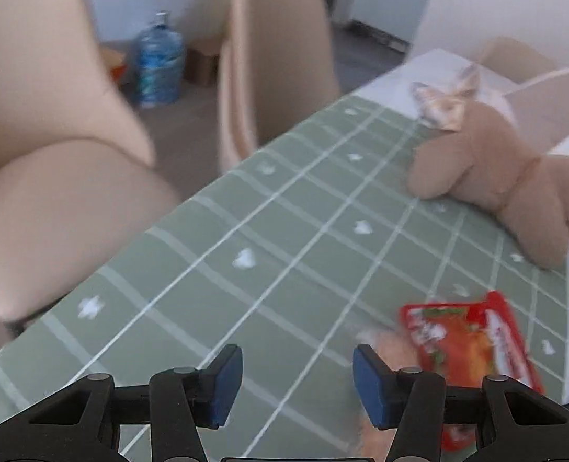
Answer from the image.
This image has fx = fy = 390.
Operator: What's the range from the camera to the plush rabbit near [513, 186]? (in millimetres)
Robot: 335 mm
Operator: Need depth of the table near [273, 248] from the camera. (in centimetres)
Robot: 28.5 cm
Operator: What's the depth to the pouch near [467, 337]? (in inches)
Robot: 9.1 in
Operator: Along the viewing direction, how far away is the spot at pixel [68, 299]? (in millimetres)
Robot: 216 mm
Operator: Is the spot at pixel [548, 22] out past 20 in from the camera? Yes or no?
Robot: Yes
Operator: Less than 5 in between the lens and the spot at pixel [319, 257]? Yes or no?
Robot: No
